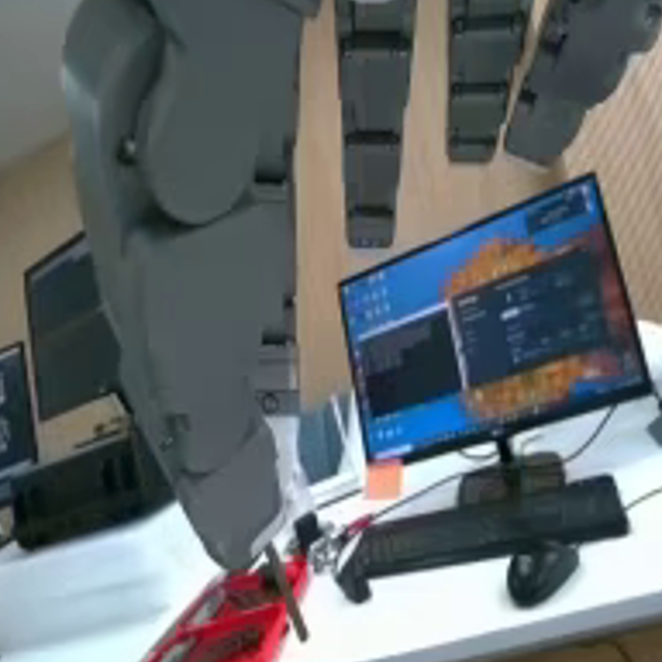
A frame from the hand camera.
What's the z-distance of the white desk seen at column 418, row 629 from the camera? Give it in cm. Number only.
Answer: 60.7
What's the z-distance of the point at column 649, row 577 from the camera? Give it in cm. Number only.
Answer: 53.2
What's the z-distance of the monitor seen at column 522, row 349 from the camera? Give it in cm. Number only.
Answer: 89.9
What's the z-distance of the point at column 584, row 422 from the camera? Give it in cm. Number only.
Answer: 108.2
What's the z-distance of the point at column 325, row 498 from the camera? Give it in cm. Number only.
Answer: 127.6
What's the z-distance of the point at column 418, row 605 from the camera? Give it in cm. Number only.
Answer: 65.7
